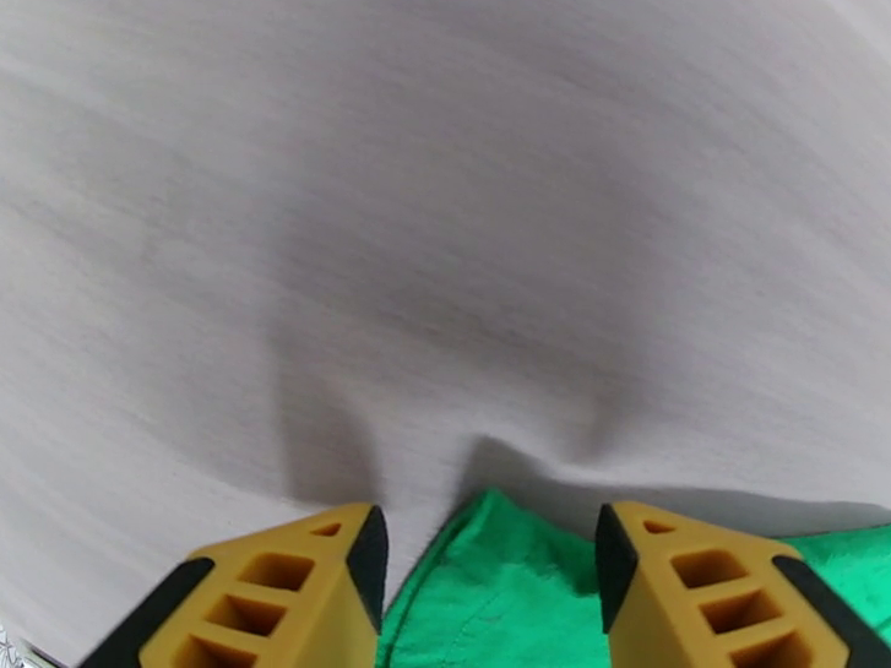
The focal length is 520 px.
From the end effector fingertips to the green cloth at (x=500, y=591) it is 2.4 centimeters.
